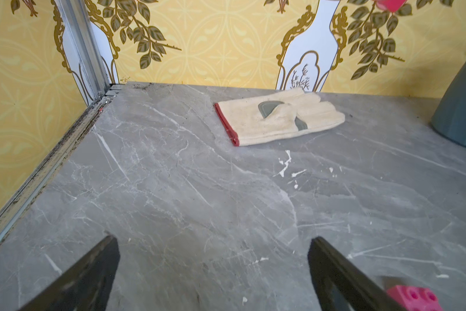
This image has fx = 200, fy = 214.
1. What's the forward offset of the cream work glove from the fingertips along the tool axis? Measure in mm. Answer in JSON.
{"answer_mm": 294}
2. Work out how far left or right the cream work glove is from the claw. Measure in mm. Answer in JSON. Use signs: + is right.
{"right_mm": 133}
